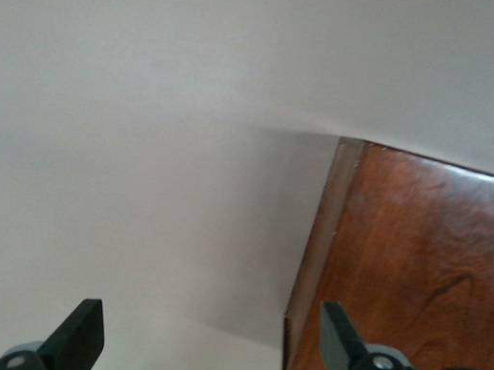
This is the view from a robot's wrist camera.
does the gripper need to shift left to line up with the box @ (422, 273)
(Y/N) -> N
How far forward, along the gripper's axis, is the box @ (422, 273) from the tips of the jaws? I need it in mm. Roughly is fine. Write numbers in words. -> Two hundred fifty-three millimetres
